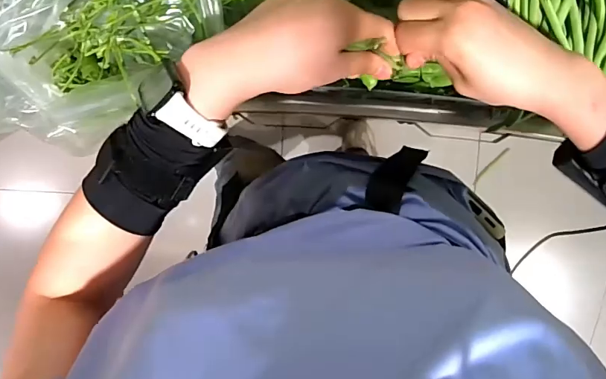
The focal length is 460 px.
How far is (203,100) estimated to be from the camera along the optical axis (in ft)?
0.892

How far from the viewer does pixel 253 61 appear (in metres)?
0.274

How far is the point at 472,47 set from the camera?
25.8 centimetres

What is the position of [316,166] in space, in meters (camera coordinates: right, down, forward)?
(0.013, -0.022, 0.437)

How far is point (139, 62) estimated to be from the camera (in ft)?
1.184

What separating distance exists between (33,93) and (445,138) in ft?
3.865

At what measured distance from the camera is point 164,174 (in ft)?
0.933

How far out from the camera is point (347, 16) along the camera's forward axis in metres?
0.278

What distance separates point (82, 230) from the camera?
28.8 centimetres

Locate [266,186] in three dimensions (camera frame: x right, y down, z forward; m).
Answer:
(-0.034, -0.003, 0.429)

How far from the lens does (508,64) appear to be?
258 mm

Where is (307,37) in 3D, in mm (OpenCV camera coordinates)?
(4, -95, 275)

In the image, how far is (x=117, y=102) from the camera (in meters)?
0.314
